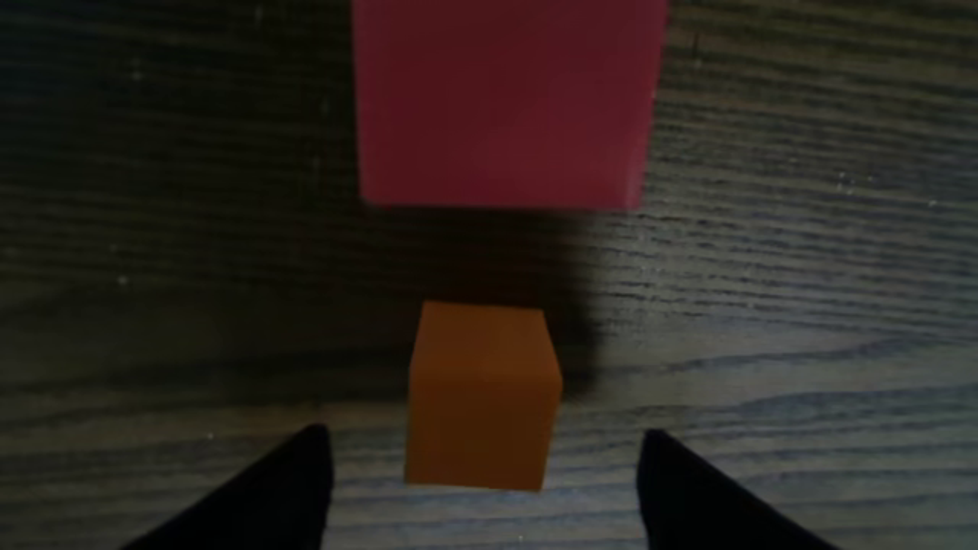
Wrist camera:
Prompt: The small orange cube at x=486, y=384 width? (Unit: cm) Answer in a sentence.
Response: The small orange cube at x=486, y=384 is approximately 2.5 centimetres in width.

